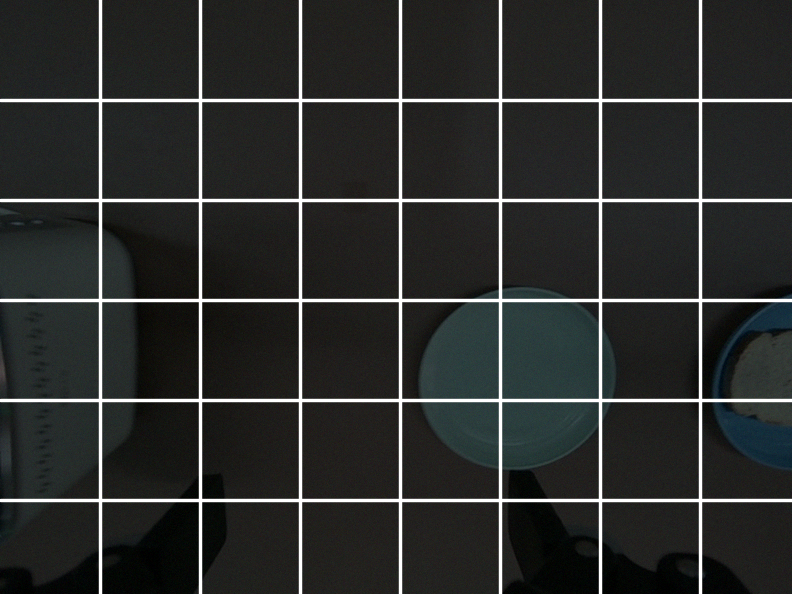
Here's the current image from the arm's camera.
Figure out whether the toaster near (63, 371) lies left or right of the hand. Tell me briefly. Looks like left.
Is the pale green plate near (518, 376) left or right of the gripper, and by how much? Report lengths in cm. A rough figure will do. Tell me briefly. It's 13 cm to the right.
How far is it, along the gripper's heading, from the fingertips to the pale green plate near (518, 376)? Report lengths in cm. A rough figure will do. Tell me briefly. Around 34 cm forward.
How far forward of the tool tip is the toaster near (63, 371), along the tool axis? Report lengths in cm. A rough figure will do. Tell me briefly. I'd say 23 cm.
